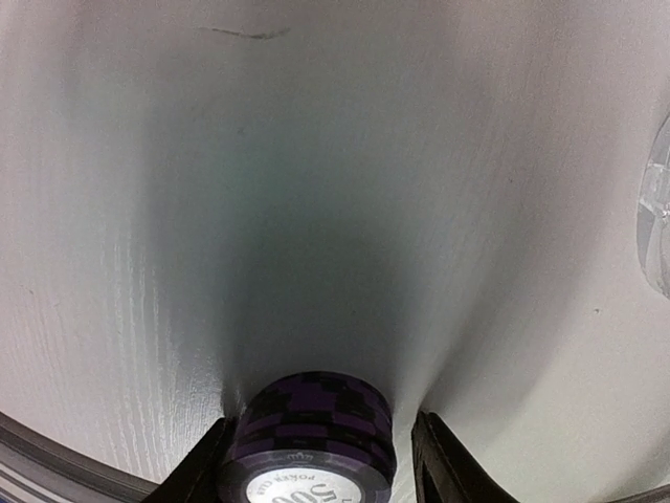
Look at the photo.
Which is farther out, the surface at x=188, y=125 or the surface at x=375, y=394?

surface at x=375, y=394

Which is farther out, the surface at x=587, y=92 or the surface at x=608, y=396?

surface at x=608, y=396

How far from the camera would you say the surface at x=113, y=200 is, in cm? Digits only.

7.0

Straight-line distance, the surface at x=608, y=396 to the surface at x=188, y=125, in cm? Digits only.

15.2

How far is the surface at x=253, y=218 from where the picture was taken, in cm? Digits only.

7.2

